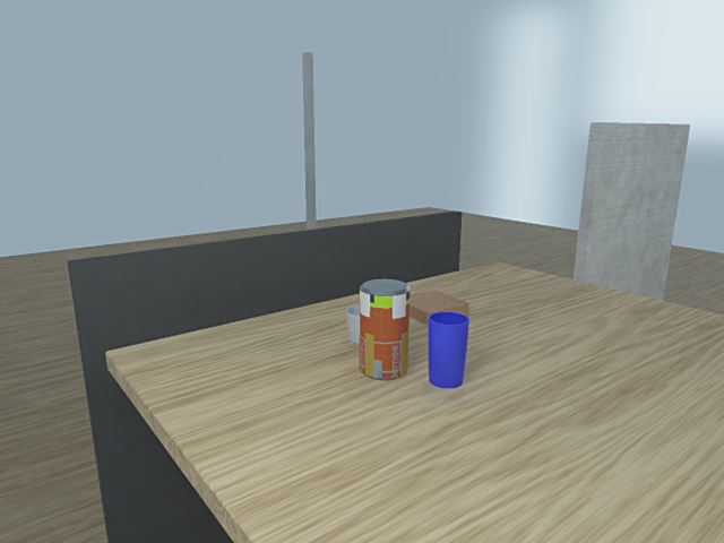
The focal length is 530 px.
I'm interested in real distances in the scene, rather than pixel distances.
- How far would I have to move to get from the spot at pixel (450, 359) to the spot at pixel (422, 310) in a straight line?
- About 24.4 cm
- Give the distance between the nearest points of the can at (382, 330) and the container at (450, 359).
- About 2.7 cm
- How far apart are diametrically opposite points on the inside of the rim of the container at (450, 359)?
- About 4.8 cm
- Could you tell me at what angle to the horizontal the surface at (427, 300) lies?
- About 0 deg
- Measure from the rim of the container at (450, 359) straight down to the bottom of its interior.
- About 8.4 cm
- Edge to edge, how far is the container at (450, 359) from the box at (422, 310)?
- About 18.4 cm
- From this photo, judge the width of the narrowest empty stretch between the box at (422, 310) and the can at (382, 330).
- About 16.3 cm
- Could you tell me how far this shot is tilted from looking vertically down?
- About 75 deg
